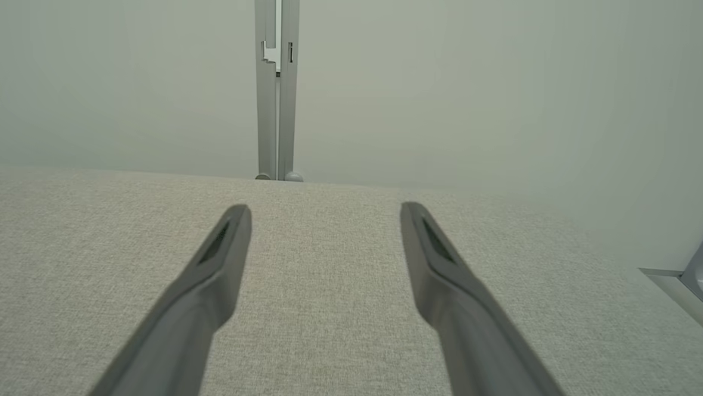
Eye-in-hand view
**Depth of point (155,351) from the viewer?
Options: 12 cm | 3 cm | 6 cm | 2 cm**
6 cm

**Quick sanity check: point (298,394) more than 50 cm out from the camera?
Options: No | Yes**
No

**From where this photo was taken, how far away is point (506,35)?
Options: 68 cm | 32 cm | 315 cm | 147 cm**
68 cm

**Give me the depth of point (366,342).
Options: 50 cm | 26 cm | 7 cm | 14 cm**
26 cm

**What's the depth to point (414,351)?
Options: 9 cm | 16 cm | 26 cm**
26 cm

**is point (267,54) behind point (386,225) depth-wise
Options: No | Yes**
Yes

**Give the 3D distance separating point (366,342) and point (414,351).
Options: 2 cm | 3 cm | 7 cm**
3 cm

